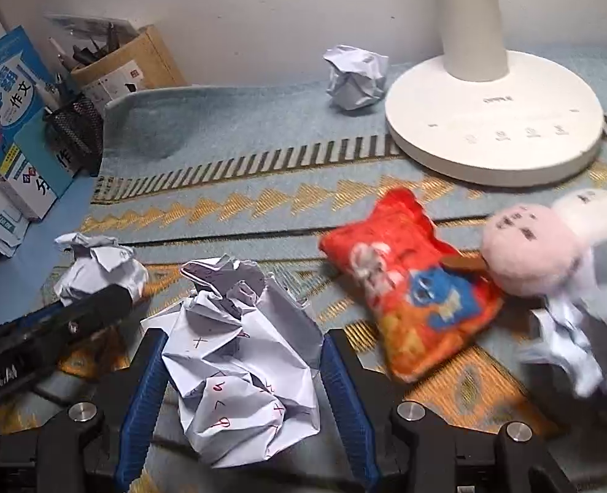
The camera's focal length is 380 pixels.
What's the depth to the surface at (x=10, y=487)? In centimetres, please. I'd say 5.2 cm.
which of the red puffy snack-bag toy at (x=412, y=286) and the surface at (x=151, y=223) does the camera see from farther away The surface at (x=151, y=223) is farther.
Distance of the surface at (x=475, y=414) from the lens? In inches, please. Looks like 4.7 in.
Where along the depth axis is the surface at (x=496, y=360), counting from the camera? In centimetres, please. Estimated at 13.0 cm.
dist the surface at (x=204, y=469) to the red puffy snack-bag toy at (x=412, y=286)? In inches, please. Around 4.4 in.
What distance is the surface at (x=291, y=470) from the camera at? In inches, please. Roughly 5.0 in.
